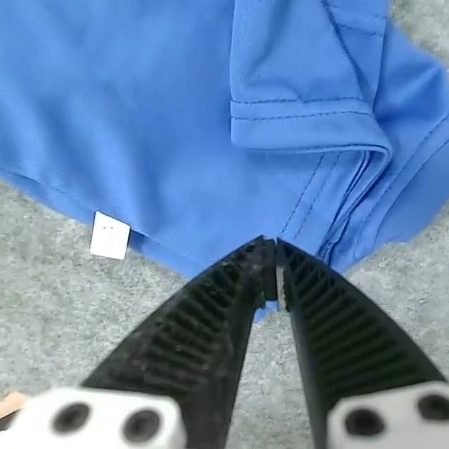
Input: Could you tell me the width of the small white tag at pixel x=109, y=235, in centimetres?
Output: The small white tag at pixel x=109, y=235: about 1.6 cm.
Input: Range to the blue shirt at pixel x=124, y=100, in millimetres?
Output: Its depth is about 190 mm.
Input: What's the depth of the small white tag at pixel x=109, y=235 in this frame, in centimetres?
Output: It's roughly 20.8 cm from the lens.
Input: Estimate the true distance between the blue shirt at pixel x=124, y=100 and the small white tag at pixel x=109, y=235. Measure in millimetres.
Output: My estimate is 62 mm.
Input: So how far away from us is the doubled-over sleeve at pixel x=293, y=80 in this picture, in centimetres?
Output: It's 17.9 cm away.
